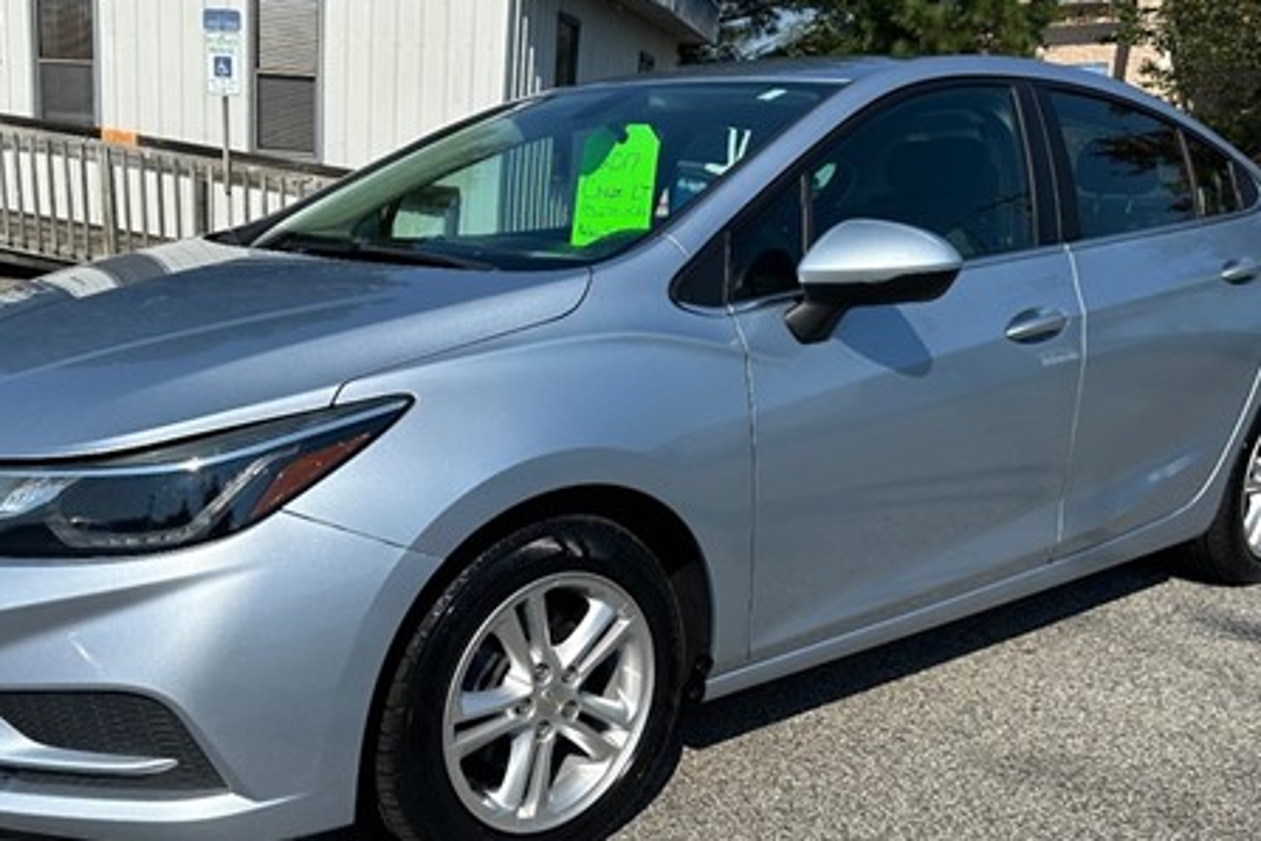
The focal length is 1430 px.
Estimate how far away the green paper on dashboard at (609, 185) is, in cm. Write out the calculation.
Opposite edges: (626, 125), (615, 237)
Real size ≈ 25.8 cm
Apparent size = √((626 − 615)² + (237 − 125)²) = 113 px
Depth = focal length × real size ÷ apparent size = 1430 × 25.8 ÷ 113 = 326.5 cm
